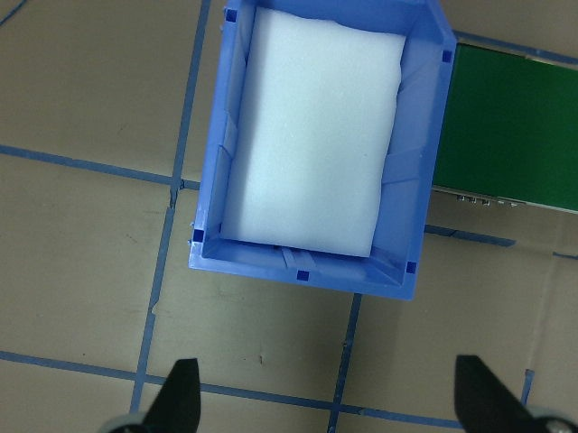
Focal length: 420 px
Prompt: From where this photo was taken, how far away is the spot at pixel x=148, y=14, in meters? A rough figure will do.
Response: About 0.48 meters.

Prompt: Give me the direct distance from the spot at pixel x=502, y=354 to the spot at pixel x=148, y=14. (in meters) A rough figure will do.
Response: Roughly 0.59 meters in a straight line.

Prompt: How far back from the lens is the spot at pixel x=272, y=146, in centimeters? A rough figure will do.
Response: Depth: 45 centimeters.

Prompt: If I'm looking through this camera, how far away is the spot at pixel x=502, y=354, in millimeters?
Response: Roughly 515 millimeters.

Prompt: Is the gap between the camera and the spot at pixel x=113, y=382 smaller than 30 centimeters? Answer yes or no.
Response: no

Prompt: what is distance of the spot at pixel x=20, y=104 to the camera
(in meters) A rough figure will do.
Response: Estimated at 0.47 meters.

